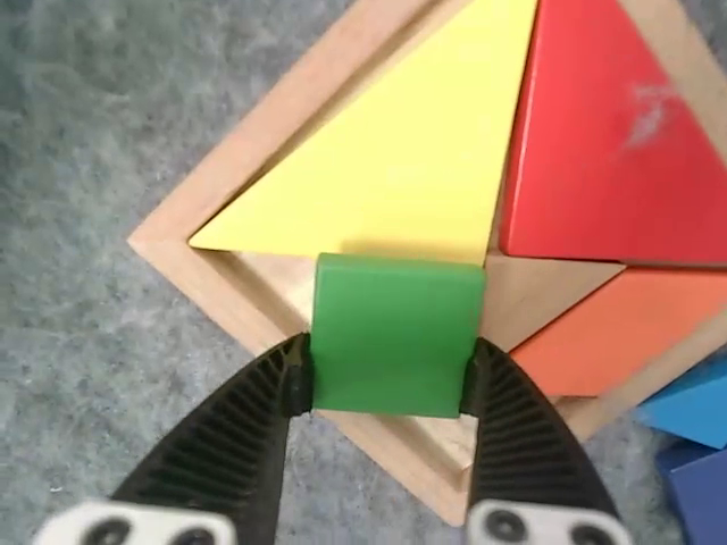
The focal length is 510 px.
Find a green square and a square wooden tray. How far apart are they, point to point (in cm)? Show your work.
Green square: at (394, 320), depth: about 11.0 cm
Square wooden tray: at (256, 295), depth: about 12.7 cm
Difference in the image plane: about 3.3 cm
Depth difference = 12.7 - 11.0 = 1.7 cm
Total distance = sqrt(difference in the image plane^2 + depth difference^2) = sqrt(3.3^2 + 1.7^2) = 3.7 cm
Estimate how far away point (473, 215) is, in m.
0.119
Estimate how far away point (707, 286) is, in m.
0.126
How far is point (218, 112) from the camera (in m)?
0.118
